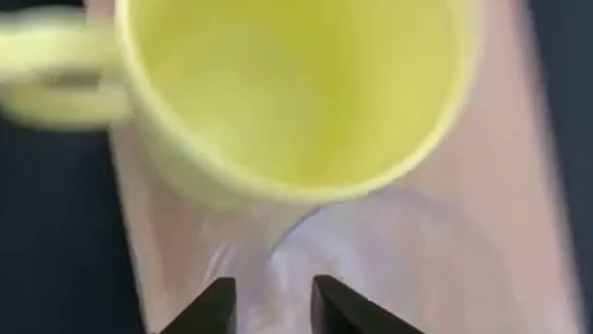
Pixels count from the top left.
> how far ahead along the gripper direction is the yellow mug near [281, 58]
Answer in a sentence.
The remaining forward travel before the fingers are even with the yellow mug near [281, 58] is 10.1 cm.
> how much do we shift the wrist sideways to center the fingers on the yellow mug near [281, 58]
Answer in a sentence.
For the fingers to line up with the yellow mug near [281, 58], the hand should shift 1.1 cm to the right.
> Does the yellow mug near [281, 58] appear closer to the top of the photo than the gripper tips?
Yes.
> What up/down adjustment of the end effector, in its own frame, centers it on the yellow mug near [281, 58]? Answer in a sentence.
The up/down move of the end effector in its own frame that lines it up with the yellow mug near [281, 58] is 4.5 cm up.
